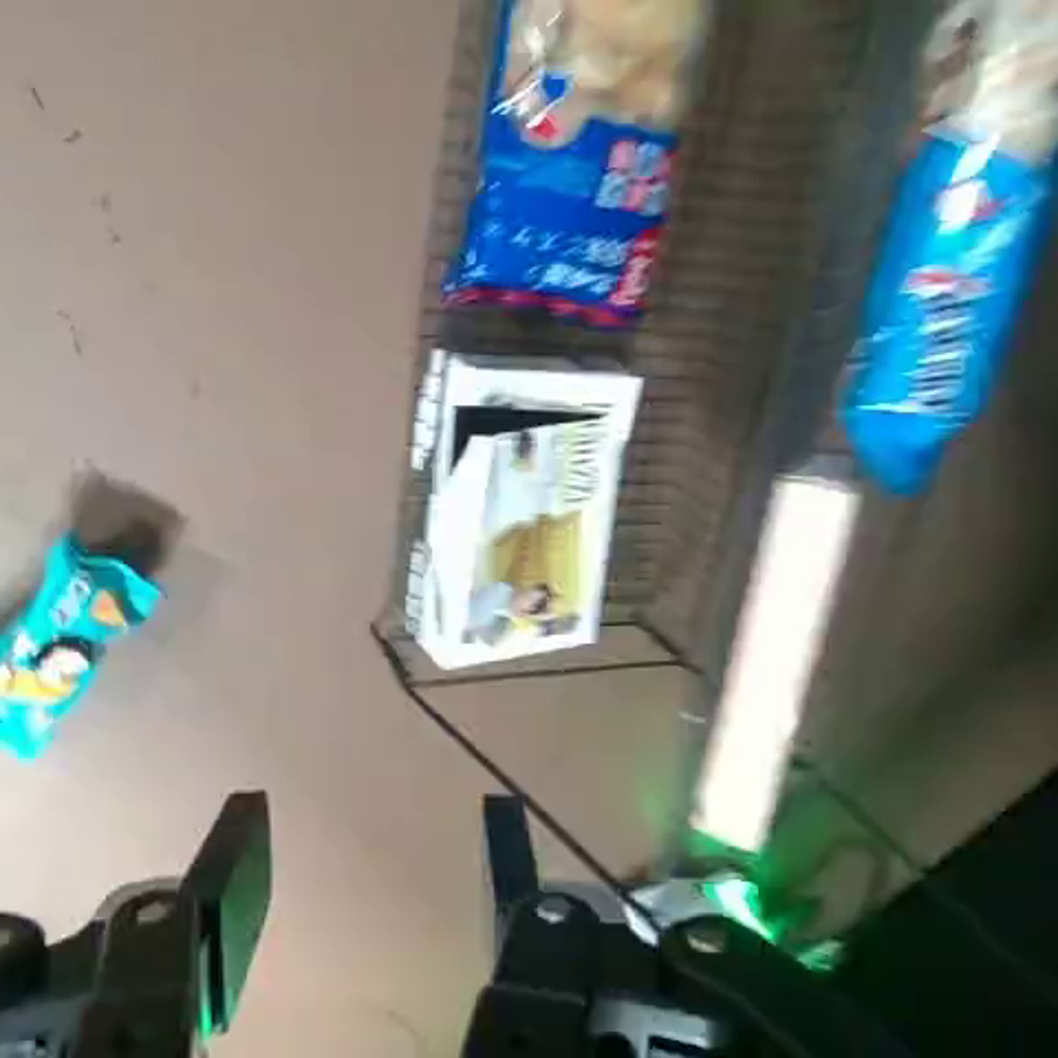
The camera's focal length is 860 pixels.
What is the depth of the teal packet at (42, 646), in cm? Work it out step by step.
True size ~ 4.7 cm
Edges: (12, 624), (89, 682)
Size in pixels = sqrt((89 - 12)**2 + (682 - 624)**2) = 96 px
Distance from the camera = focal length * true size / size in pixels = 860 * 4.7 / 96 = 42.1 cm
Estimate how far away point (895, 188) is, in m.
0.284
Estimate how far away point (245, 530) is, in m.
0.448
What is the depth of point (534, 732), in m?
0.566
